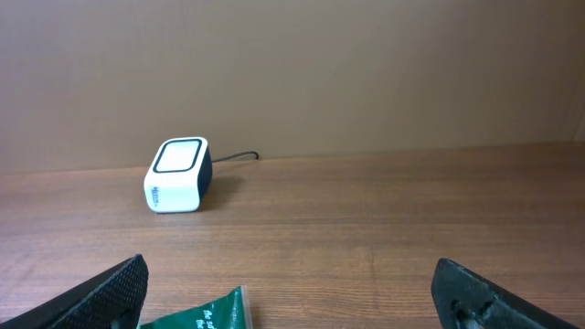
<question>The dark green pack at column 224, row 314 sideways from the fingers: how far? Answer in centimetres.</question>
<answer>left by 6.1 centimetres</answer>
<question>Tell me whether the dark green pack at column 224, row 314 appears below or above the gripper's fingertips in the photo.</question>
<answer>below</answer>
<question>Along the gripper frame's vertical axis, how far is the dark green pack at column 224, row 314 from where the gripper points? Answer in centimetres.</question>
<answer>down by 17.0 centimetres</answer>
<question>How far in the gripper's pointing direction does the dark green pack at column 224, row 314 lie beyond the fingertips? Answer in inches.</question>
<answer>~4.6 inches</answer>
